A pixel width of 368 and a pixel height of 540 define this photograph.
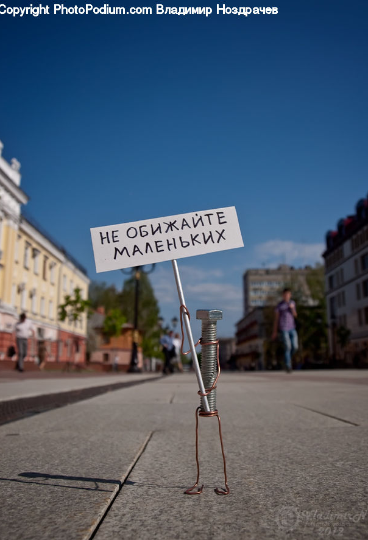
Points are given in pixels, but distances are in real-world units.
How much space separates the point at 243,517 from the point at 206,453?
1188mm

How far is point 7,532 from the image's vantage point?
1338mm

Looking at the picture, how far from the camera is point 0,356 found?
27.3 m

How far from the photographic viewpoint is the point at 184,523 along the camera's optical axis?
1410 mm

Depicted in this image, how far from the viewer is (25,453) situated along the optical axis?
2.59 metres

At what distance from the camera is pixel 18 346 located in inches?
603

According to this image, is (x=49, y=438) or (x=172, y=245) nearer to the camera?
(x=172, y=245)

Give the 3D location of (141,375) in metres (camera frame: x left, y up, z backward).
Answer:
(2.23, -5.48, -24.76)

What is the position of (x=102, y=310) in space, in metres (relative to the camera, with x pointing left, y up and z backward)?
(12.18, -6.07, -70.77)

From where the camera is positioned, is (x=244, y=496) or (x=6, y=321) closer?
(x=244, y=496)

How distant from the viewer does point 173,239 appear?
211 cm

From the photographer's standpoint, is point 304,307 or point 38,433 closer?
point 38,433

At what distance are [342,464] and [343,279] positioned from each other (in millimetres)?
58036

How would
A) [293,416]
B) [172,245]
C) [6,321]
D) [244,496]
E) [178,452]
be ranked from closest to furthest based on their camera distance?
[244,496] → [172,245] → [178,452] → [293,416] → [6,321]

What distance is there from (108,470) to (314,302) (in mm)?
72203

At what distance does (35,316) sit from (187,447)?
37.4 metres

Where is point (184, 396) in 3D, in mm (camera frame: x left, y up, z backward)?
(-5, -1918, -7246)

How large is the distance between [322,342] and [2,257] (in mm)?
50150

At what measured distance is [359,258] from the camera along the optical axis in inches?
2047

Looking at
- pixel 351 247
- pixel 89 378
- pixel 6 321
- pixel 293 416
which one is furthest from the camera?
pixel 351 247

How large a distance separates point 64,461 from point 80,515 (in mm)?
948

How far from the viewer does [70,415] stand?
14.7 feet

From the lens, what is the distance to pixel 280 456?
2423 millimetres
